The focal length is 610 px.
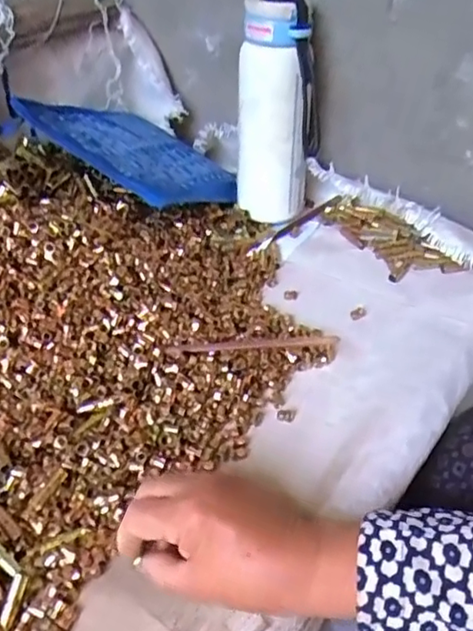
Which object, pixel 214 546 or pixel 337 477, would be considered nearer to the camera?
pixel 214 546

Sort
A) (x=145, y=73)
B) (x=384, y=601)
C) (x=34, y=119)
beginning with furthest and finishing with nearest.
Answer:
(x=145, y=73), (x=34, y=119), (x=384, y=601)

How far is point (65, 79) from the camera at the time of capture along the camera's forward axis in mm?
668

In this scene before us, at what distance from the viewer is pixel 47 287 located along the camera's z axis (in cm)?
50.1

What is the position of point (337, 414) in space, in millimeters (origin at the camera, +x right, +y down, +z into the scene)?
(78, 77, 470)

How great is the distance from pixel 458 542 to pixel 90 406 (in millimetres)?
280

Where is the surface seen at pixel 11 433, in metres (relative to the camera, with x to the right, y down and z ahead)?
(-0.163, 0.086, 0.450)

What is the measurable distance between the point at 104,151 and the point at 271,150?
0.558 feet

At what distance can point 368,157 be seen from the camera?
2.077 ft

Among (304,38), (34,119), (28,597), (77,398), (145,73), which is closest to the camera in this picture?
(28,597)

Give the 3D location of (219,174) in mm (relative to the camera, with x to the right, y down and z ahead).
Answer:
(-18, -154, 665)

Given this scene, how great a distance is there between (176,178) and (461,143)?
28.9cm

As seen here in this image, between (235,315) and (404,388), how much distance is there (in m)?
0.158

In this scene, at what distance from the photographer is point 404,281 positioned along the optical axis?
1.910ft

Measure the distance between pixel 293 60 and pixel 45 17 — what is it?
0.264m

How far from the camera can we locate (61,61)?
65.4 cm

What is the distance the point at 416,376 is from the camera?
479 mm

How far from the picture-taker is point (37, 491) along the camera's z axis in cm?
42.4

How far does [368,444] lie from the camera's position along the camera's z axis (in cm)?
44.1

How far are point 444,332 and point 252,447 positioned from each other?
0.616 feet

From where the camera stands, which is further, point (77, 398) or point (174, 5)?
point (174, 5)

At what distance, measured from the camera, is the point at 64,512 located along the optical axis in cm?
42.2

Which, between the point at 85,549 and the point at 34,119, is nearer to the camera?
the point at 85,549
